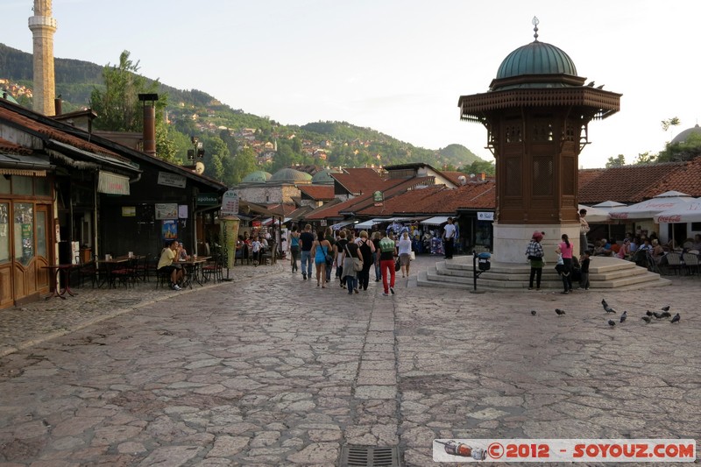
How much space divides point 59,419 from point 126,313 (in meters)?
7.01

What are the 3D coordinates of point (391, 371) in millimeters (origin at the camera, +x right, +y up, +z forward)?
(471, -1591, 7543)

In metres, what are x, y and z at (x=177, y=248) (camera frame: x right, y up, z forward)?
(-4.65, -0.40, 17.53)

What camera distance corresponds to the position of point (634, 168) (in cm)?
3212

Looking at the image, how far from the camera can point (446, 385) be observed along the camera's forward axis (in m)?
6.88

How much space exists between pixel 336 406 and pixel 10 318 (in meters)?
7.94

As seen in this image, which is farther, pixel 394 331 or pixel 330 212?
pixel 330 212

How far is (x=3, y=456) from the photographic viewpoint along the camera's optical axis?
492cm

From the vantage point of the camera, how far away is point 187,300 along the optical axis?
14.7 metres

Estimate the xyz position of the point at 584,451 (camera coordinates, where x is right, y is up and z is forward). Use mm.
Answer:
(1782, -1659, 4957)

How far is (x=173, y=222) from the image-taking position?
20.6 metres

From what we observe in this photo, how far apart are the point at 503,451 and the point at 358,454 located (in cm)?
111

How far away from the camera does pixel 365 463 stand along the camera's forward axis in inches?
189

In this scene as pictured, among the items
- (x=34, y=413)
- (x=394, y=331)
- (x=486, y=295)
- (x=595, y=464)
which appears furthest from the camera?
(x=486, y=295)

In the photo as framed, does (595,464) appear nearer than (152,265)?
Yes

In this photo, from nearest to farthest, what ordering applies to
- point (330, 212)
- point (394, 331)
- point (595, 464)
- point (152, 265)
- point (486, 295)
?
point (595, 464) < point (394, 331) < point (486, 295) < point (152, 265) < point (330, 212)

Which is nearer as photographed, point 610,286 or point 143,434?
point 143,434

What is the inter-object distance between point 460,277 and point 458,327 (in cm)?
710

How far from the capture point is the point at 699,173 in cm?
2769

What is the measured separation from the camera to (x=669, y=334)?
966 centimetres

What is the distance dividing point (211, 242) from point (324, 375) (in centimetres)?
2006

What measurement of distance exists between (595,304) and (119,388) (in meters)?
9.77

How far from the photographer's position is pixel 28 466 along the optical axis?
473cm
